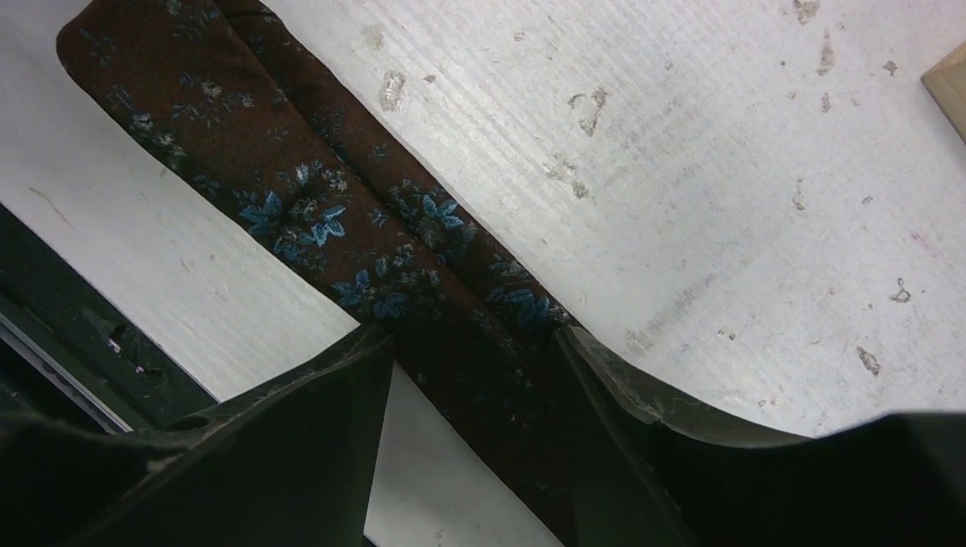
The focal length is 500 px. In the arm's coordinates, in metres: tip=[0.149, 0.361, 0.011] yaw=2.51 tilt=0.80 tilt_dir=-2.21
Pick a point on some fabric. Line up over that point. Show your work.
Fabric: pixel (196, 68)
Spot straight below the gripper: (469, 333)
Error right in the image: about -0.072 m
Error up in the image: about 0.073 m
Image right, in the arm's axes = (cos(yaw), sin(yaw)) = (cos(2.51), sin(2.51)) = (-0.807, 0.590)
Image up, in the arm's axes = (-sin(yaw), cos(yaw)) = (-0.590, -0.807)
Move = error right * image right + error up * image up = -0.072 * (-0.807, 0.590) + 0.073 * (-0.590, -0.807) = (0.015, -0.101) m
Target = tip + move = (0.149, 0.361) + (0.015, -0.101) = (0.164, 0.260) m
Distance to move = sqrt(0.015^2 + (-0.101)^2) = 0.102 m
Lined up to begin with (within 0.02 m)? 0.102 >= 0.02, so no
